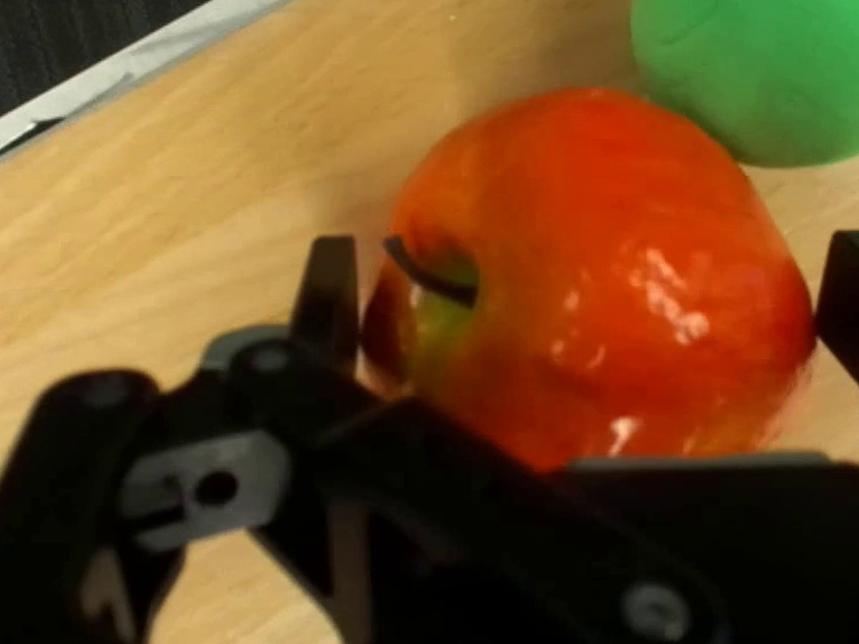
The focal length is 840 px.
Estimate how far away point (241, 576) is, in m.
0.192
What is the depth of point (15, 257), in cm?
16.9
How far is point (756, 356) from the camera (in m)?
0.127
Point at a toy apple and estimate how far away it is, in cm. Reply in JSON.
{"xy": [582, 224], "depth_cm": 12.5}
